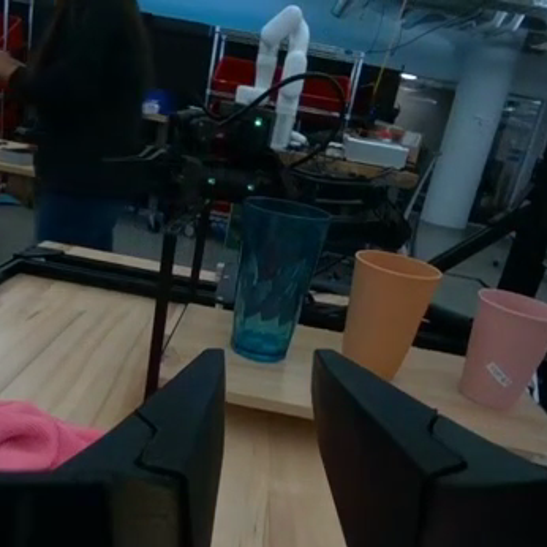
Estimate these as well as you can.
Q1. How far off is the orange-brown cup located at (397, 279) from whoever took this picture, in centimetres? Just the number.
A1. 48.4

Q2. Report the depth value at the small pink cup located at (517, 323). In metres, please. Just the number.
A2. 0.483

